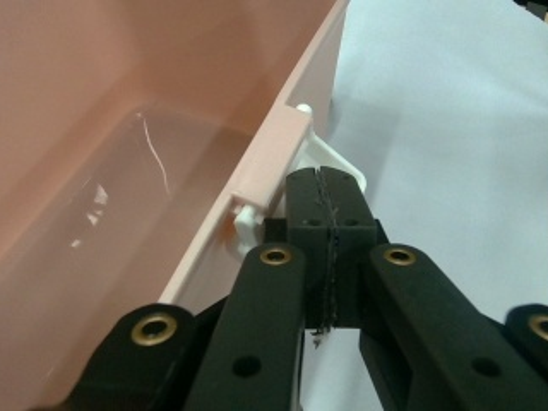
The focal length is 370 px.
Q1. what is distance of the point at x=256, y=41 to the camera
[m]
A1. About 0.208 m from the camera.

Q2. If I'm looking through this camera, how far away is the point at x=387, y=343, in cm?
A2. I'd say 7.1 cm.

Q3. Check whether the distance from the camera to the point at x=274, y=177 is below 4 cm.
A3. no

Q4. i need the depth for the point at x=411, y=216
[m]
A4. I'd say 0.232 m.

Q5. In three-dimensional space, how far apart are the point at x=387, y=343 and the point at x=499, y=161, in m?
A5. Roughly 0.237 m in a straight line.

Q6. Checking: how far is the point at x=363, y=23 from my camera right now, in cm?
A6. 34.1 cm, roughly.

